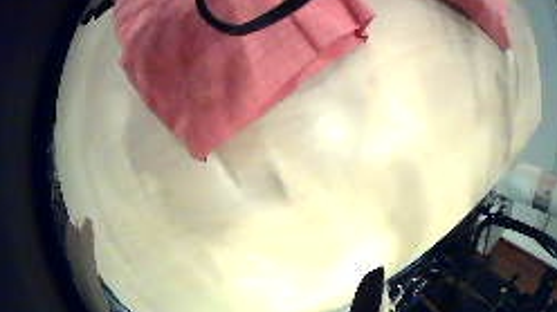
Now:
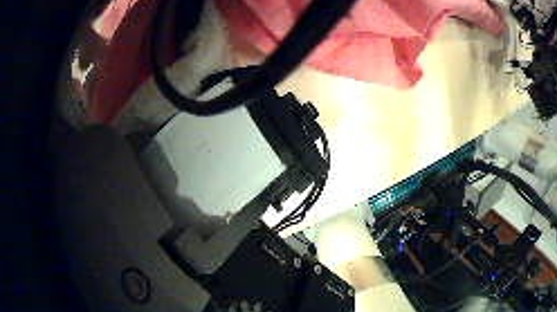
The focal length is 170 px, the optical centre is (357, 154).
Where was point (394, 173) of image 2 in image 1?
[413, 254]
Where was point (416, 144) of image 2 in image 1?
[435, 221]
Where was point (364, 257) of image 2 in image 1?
out of view
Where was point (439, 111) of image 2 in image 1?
[457, 182]
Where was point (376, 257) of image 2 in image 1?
out of view
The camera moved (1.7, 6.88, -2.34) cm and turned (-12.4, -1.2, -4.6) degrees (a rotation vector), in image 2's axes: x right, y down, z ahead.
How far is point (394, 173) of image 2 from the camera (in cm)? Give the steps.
Same point in image 1: (413, 254)
Lens distortion: too large to triangulate
Depth by eye ≈ 25.9 cm
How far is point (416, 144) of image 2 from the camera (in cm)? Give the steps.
Same point in image 1: (435, 221)
Lens distortion: too large to triangulate
Depth by eye ≈ 24.9 cm
